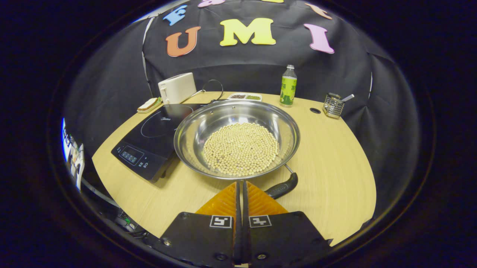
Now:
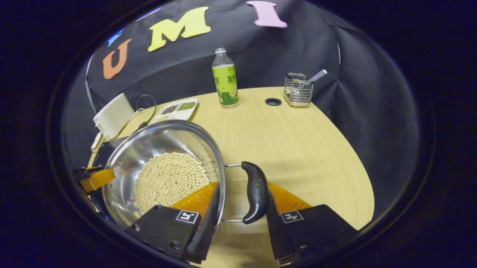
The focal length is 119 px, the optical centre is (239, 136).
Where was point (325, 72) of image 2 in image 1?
[353, 95]
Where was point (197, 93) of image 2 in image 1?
[257, 92]
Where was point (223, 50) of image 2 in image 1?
[292, 67]
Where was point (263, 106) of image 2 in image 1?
[308, 112]
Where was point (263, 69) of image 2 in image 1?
[310, 85]
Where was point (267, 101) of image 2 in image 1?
[311, 109]
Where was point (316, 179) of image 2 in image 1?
[337, 157]
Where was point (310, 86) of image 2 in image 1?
[341, 104]
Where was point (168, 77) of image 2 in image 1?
[234, 72]
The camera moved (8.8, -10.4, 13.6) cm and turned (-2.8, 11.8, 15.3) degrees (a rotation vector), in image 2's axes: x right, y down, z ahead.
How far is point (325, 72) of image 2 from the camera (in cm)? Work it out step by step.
In image 1: (353, 95)
Lens distortion: too large to triangulate
Depth ~ 21.8 cm
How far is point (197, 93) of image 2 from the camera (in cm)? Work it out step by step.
In image 1: (257, 92)
Lens distortion: too large to triangulate
Depth ~ 59.0 cm
